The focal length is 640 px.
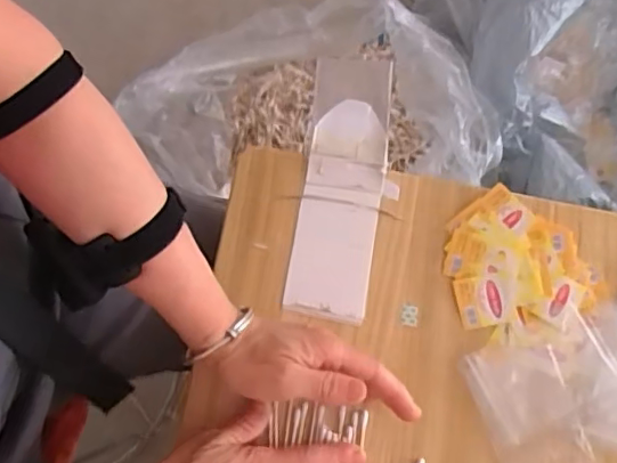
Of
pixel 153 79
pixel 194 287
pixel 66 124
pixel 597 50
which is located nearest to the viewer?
pixel 66 124

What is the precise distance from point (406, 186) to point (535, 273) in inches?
4.62

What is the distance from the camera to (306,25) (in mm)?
987

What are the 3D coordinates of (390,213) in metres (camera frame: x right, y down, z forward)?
(0.065, -0.015, 0.514)

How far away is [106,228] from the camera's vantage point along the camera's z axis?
0.375m

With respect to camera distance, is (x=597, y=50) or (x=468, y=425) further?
(x=597, y=50)

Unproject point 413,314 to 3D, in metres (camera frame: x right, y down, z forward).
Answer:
(0.079, 0.062, 0.491)

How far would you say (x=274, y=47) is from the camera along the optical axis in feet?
3.382

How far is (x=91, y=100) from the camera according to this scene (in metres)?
0.362

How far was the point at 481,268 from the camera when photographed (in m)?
0.499

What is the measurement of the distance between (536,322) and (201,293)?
25.4 cm

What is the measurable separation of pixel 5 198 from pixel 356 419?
0.293m

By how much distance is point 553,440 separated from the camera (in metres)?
0.470

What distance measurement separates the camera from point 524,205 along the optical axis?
1.668 feet

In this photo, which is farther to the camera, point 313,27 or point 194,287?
point 313,27

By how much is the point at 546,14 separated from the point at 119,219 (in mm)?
726

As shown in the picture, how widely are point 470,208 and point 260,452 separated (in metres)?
0.241

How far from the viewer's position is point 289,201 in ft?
1.676

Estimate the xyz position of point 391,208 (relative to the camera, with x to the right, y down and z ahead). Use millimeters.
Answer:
(67, -19, 515)

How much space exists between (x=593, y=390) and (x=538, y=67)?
723 mm

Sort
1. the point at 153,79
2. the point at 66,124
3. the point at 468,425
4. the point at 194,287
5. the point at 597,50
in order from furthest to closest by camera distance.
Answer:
the point at 597,50 → the point at 153,79 → the point at 468,425 → the point at 194,287 → the point at 66,124

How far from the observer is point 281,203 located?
0.508 m

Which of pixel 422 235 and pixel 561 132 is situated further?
pixel 561 132
